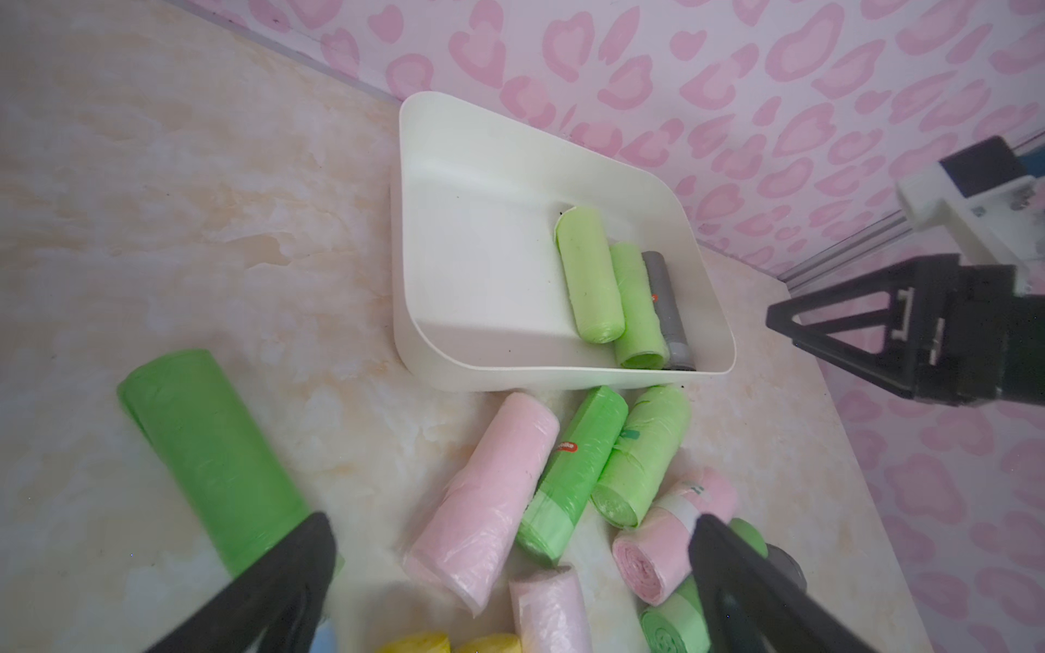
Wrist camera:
(1) Give your best guess for how wide the light green roll at 647,443 is.
Solution: around 49mm
(2) Give me a length estimate for the light green roll at 647,443.
Solution: around 137mm
